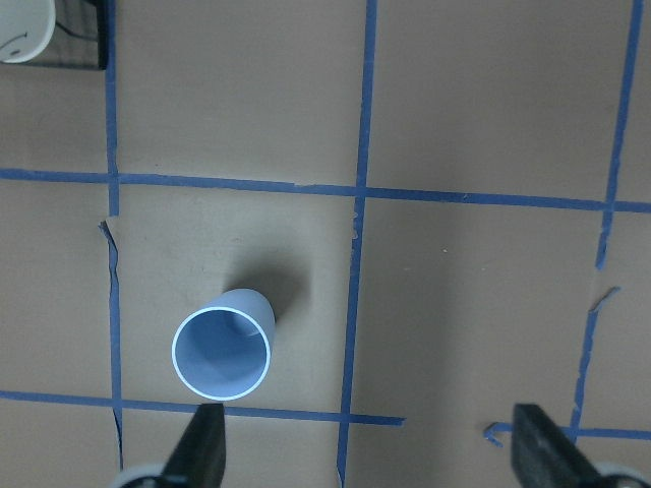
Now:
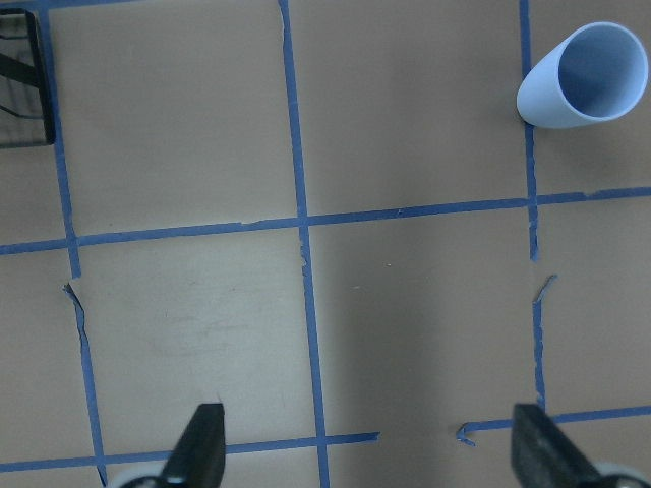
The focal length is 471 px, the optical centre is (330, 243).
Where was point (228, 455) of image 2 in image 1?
[247, 419]
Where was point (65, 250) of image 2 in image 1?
[105, 186]
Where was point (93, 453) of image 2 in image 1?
[110, 396]
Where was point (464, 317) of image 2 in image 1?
[513, 316]
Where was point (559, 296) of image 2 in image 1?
[617, 309]
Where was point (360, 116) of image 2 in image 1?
[441, 86]
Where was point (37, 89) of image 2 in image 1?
[94, 8]
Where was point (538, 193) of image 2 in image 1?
[617, 198]
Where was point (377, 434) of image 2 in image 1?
[403, 420]
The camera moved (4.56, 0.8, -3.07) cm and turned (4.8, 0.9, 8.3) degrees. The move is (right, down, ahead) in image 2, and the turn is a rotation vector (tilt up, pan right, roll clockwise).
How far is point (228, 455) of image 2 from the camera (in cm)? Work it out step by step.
Same point in image 1: (247, 419)
Lens distortion: small
Corrected for the turn = (247, 419) rotated by (-4.8, -0.9, -8.3) degrees = (266, 477)
Parallax in x = 266 - 228 = 38 px
Pixels from centre = 266 - 330 = -64 px
Depth = (focal length * move right - pixels from centre * move ahead) / parallax = (471 * 4.56 - (-64) * (-3.07)) / 38 = (2147.76 - 196.48) / 38 = 1951.28 / 38 = 51.3 cm
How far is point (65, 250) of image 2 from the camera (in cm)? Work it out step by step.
Same point in image 1: (105, 186)
Lens distortion: small
Corrected for the turn = (105, 186) rotated by (-4.8, -0.9, -8.3) degrees = (94, 259)
Parallax in x = 94 - 65 = 29 px
Pixels from centre = 94 - 330 = -236 px
Depth = (focal length * move right - pixels from centre * move ahead) / parallax = (471 * 4.56 - (-236) * (-3.07)) / 29 = (2147.76 - 724.52) / 29 = 1423.24 / 29 = 49.1 cm
